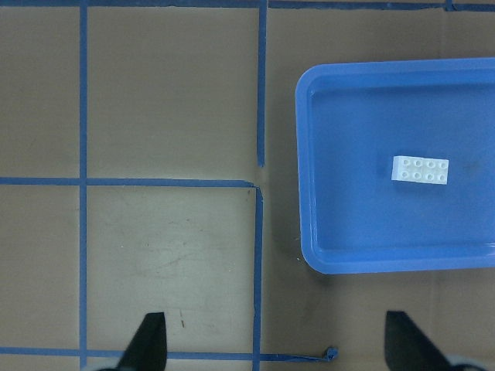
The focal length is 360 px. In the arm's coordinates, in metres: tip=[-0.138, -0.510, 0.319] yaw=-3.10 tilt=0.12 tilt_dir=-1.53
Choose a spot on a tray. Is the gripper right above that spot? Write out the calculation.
Tray: pixel (365, 114)
Spot straight below the gripper: (261, 229)
Offset right in the picture ≈ 0.141 m
Offset up in the picture ≈ 0.153 m
Picture right, in the arm's axes = (cos(yaw), sin(yaw)) = (cos(-3.10), sin(-3.10)) = (-0.999, -0.042)
Picture up, in the arm's axes = (-sin(yaw), cos(yaw)) = (0.042, -0.999)
Move = offset right * picture right + offset up * picture up = 0.141 * (-0.999, -0.042) + 0.153 * (0.042, -0.999) = (-0.134, -0.159) m
New position = tip + move = (-0.138, -0.510) + (-0.134, -0.159) = (-0.272, -0.669) m
Length of the move = sqrt((-0.134)^2 + (-0.159)^2) = 0.208 m
Lined up (within 0.02 m)? 0.208 >= 0.02, so no
